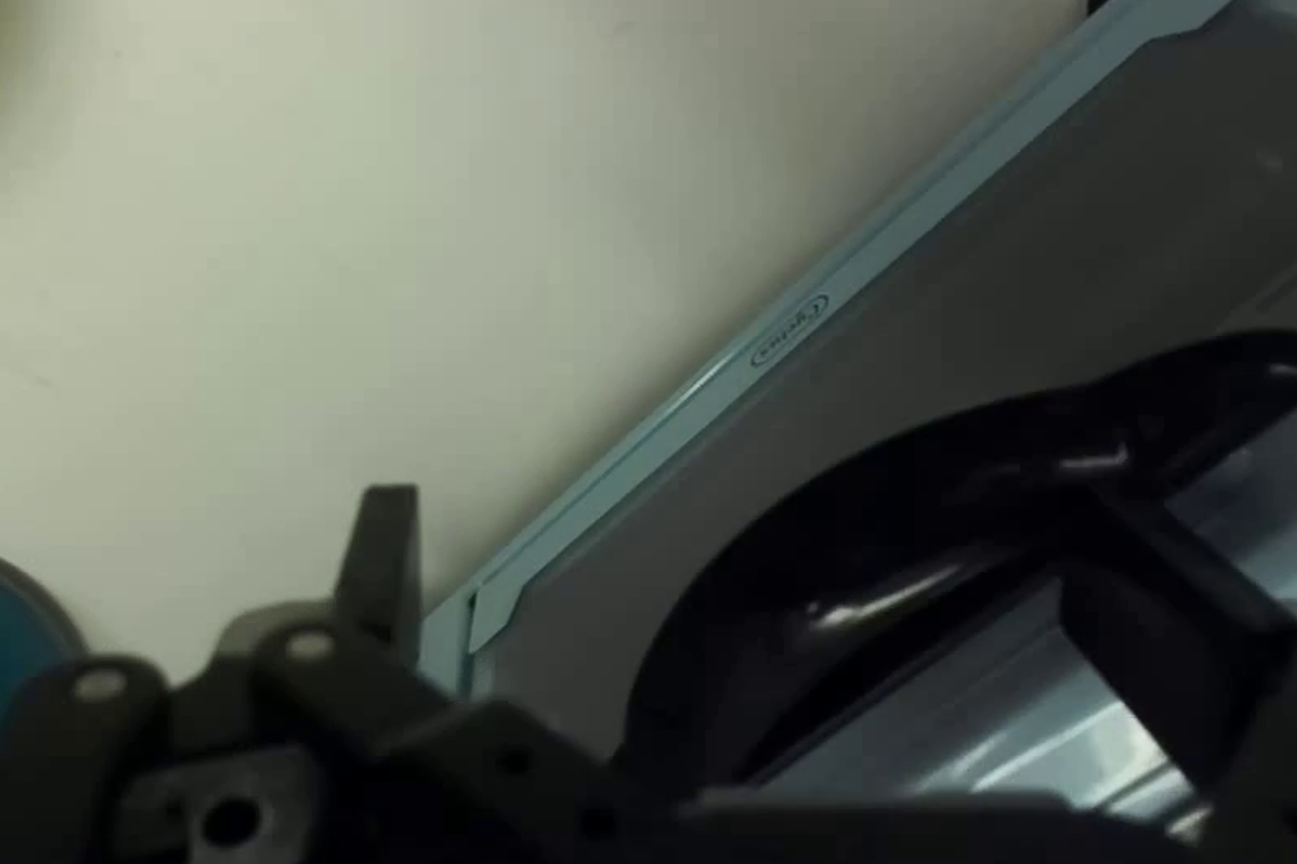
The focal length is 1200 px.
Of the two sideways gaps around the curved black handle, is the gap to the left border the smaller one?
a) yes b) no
b

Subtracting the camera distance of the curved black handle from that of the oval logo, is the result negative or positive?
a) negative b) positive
b

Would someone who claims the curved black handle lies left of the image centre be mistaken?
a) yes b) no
a

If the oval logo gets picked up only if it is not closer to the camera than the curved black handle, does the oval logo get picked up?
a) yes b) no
a

